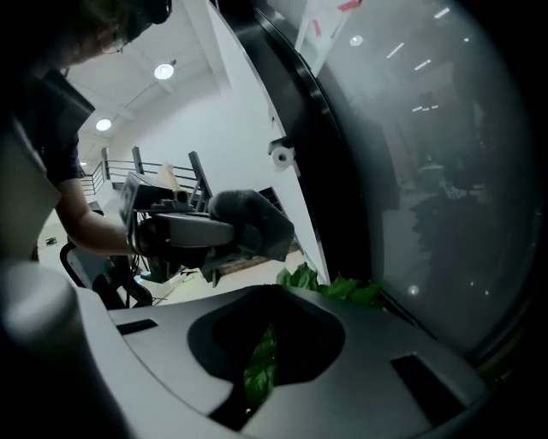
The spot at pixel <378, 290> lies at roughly 34.9 centimetres from the camera.
